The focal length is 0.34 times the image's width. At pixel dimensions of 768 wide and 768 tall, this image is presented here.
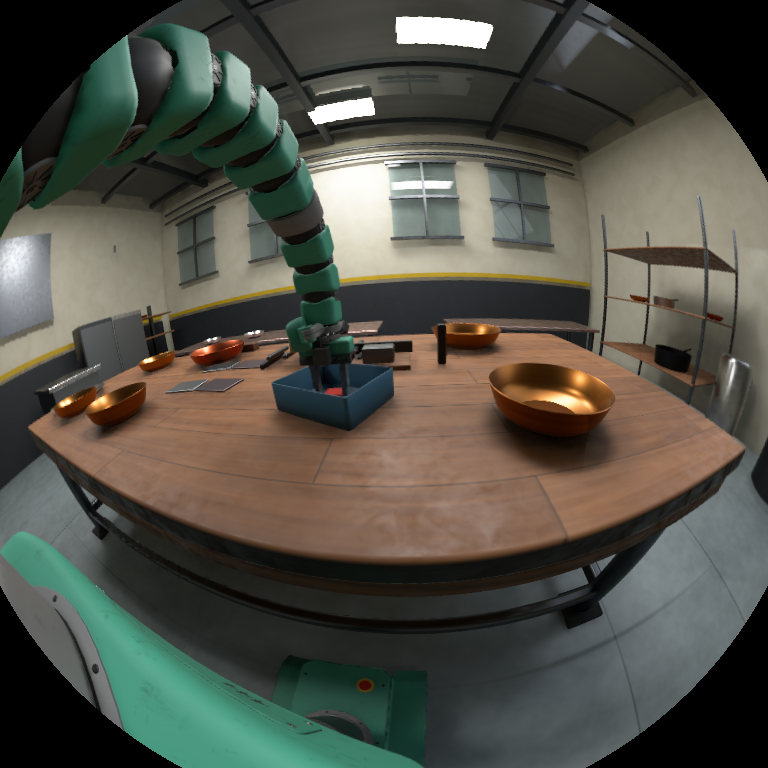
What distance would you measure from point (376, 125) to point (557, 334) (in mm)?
4844

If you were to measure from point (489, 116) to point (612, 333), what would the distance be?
14.255ft

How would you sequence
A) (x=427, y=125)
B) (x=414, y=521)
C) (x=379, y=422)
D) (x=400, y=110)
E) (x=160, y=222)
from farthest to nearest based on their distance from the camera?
(x=160, y=222) > (x=427, y=125) > (x=400, y=110) > (x=379, y=422) > (x=414, y=521)

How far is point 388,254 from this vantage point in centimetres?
394.2

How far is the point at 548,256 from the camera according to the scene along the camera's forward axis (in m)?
3.646

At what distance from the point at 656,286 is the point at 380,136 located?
5.023 m

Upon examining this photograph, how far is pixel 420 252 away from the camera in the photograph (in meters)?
3.889

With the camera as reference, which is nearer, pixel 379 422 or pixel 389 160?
pixel 379 422

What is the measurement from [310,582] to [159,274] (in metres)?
6.958

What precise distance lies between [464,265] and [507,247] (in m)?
0.873

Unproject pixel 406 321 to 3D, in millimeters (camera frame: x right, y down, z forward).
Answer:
(375, -1042, 4267)

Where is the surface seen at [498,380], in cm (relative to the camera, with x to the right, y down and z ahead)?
(24.2, -0.7, 51.6)

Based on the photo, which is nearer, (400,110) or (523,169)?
(400,110)

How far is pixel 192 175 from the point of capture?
290.2 cm

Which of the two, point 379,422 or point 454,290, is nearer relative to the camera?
point 379,422

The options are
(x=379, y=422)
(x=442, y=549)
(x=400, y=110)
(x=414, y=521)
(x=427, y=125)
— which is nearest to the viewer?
(x=442, y=549)

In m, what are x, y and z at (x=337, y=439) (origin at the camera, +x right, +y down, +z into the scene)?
(-0.082, 0.098, 0.451)

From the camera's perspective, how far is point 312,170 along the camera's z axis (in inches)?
134.38

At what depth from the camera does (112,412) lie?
1.546 ft

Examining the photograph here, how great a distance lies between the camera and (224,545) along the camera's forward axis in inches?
9.80

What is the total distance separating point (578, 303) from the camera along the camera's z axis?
3811 millimetres

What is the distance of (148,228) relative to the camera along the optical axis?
3.399m

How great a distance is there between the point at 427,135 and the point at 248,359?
4.823 m
